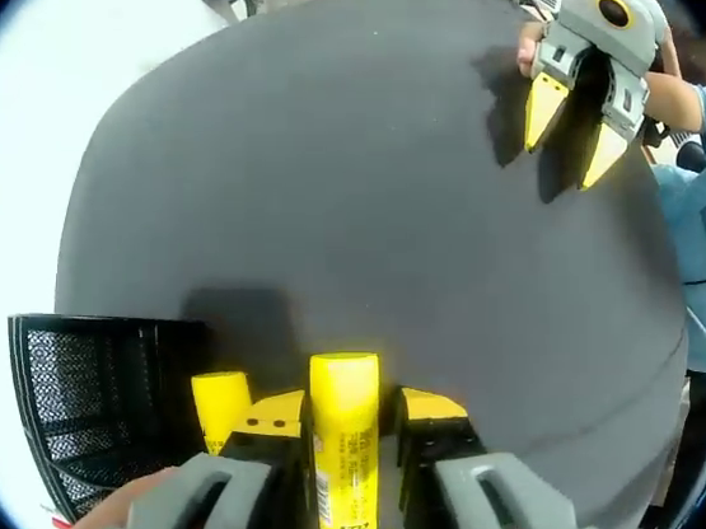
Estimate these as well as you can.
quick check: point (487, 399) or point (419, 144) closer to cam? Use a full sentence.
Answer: Between point (487, 399) and point (419, 144), the one that comes first in depth is point (487, 399).
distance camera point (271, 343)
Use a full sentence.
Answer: The depth at point (271, 343) is 13.1 centimetres.
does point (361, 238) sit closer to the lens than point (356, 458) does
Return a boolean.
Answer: False
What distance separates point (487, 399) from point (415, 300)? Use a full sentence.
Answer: A straight line from point (487, 399) to point (415, 300) would be 6.5 centimetres long.
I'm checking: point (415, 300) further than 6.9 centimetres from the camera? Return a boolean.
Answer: True
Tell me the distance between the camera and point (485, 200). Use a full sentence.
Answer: The estimated depth of point (485, 200) from the camera is 13.5 centimetres.
